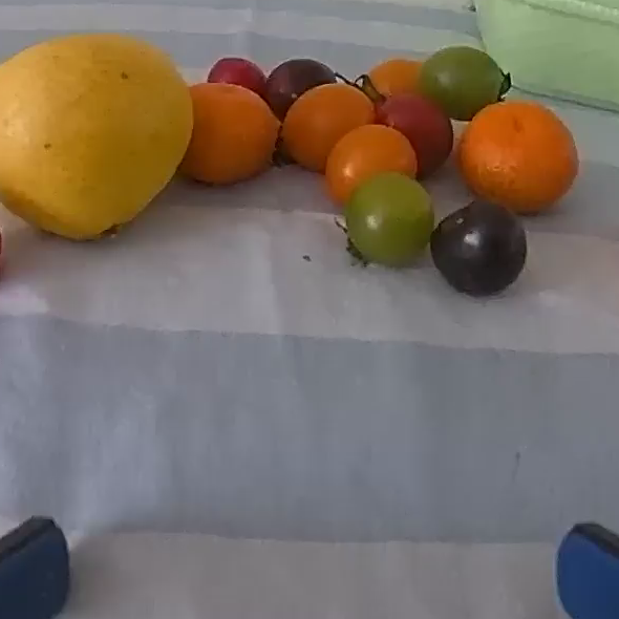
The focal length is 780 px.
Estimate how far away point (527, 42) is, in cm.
35.2
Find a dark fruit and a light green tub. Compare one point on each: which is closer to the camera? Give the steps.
Dark fruit: pixel (475, 242), depth ≈ 21.7 cm
Light green tub: pixel (580, 34), depth ≈ 33.7 cm
Compare the depths: 21.7 < 33.7
Closer to the camera: dark fruit
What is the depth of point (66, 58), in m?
0.195
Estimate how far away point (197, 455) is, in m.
0.174
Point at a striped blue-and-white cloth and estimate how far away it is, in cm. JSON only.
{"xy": [313, 474], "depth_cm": 17.4}
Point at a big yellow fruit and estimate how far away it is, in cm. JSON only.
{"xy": [80, 124], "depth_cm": 19.5}
